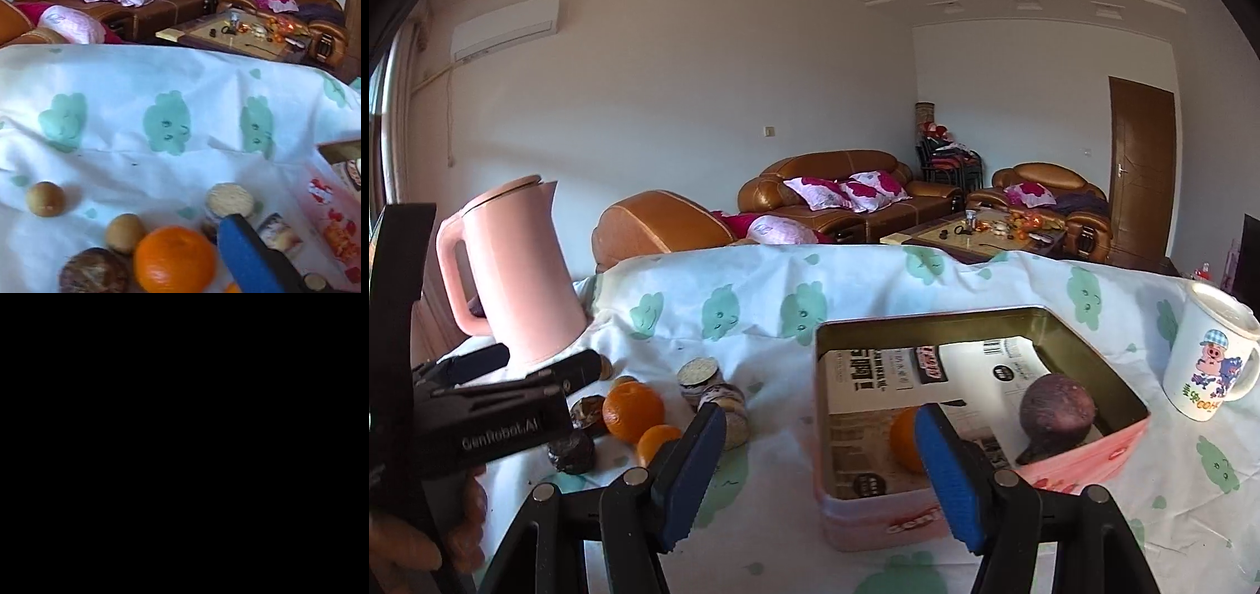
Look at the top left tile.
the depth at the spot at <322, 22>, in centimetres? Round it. Approximately 295 cm.
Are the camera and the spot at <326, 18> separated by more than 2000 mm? yes
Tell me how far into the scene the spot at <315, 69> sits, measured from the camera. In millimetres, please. Around 338 mm.
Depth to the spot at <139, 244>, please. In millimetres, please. It's roughly 168 mm from the lens.
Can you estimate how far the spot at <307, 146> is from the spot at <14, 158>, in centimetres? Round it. Straight line: 28 cm.
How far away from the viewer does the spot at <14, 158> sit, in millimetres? About 226 mm from the camera.
